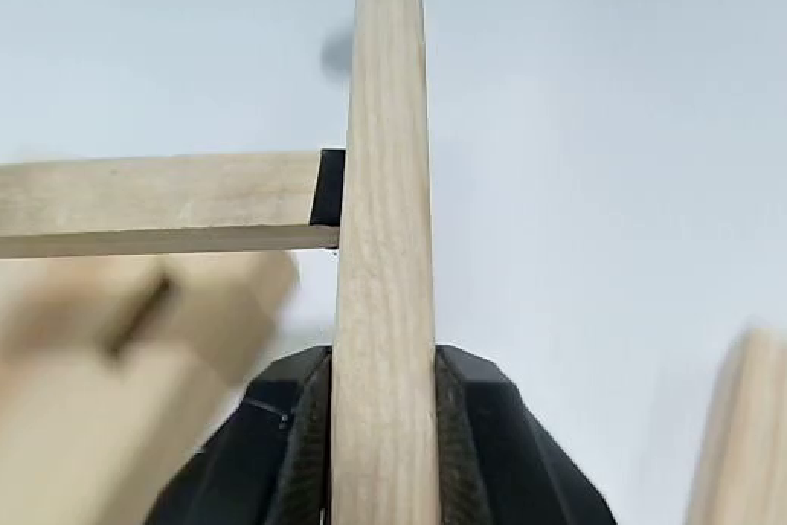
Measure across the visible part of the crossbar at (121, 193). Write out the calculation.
Physical span ≈ 2.5 cm
Endpoints: (120, 159), (123, 254)
Span in the image = sqrt((123 - 120)^2 + (254 - 159)^2) = 95 px
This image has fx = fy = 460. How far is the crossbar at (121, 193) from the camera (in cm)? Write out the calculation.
Distance = focal length * physical span / span in the image = 460 * 2.5 / 95 = 12.1 cm
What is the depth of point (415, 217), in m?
0.103
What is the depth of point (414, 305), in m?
0.094
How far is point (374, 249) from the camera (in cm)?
10.0
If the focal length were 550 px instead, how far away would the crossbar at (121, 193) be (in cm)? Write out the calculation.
Distance = focal length * physical span / span in the image = 550 * 2.5 / 95 = 14.5 cm
